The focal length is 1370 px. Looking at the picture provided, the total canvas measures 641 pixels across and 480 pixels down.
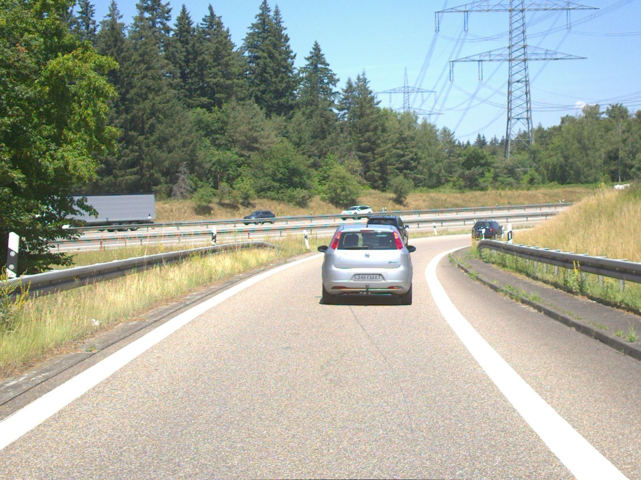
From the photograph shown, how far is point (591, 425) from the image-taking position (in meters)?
10.6

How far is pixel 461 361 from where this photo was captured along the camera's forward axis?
15271mm

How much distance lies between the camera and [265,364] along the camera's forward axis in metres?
14.8

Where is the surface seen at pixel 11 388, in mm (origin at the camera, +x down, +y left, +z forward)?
(1331, 2784, 12440)

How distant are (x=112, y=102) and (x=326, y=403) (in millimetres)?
17916

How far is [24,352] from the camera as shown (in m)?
13.6

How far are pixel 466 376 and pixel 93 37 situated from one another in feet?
56.4

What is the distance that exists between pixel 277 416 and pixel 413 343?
669 centimetres

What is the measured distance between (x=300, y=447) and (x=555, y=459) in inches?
68.3

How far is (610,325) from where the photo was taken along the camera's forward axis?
18.8 m

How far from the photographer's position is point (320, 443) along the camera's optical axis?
9612mm

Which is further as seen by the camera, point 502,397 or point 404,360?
point 404,360

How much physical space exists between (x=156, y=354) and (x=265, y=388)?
10.6ft

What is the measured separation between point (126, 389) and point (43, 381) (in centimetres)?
97

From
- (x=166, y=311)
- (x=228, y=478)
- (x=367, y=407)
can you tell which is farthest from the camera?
(x=166, y=311)

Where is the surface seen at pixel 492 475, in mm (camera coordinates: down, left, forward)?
(1434, -1054, 8385)

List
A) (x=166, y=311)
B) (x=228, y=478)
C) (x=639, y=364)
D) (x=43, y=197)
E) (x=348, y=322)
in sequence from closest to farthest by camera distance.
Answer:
(x=228, y=478), (x=639, y=364), (x=348, y=322), (x=166, y=311), (x=43, y=197)

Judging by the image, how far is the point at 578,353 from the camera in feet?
53.0

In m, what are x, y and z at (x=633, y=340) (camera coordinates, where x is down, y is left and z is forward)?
(1.22, -3.83, 16.76)

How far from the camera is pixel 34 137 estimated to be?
28297 mm

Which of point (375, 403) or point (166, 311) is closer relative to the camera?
point (375, 403)

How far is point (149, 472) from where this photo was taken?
8398 millimetres

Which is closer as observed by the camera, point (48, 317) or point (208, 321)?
point (48, 317)
